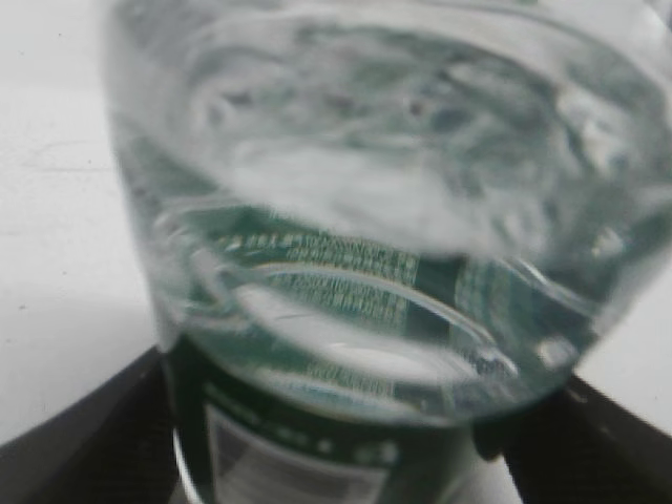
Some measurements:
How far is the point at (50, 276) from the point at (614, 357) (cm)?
around 18.3 cm
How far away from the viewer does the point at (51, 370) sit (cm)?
around 14.3 cm
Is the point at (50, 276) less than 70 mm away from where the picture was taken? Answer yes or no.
no
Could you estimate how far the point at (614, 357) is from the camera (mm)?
around 168 mm
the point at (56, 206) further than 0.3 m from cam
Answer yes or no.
no
